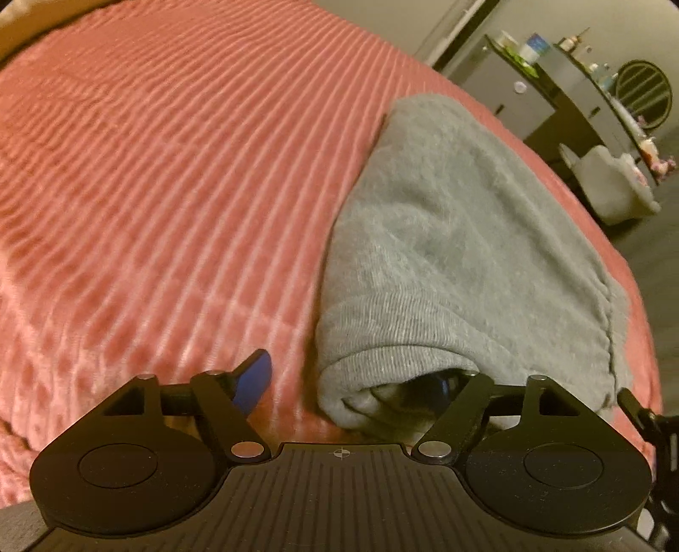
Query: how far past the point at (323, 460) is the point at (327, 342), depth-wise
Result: 6.2 cm
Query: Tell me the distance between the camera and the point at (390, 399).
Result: 11.4 cm
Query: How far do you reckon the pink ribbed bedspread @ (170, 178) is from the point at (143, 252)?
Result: 4.4 cm
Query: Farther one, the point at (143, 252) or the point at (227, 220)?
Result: The point at (227, 220)
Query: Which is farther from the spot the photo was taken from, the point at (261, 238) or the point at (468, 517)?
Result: The point at (261, 238)
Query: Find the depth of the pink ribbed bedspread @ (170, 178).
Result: 14.2 cm
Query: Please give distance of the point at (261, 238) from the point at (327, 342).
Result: 6.6 cm
